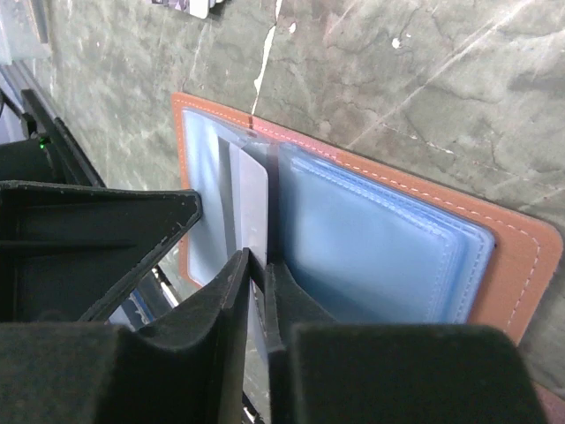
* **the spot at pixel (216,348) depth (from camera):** 9 centimeters
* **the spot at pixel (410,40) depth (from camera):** 9 centimeters
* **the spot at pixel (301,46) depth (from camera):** 12 centimeters
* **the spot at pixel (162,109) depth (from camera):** 20 centimeters
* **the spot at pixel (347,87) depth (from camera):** 11 centimeters
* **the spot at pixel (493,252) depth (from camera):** 9 centimeters
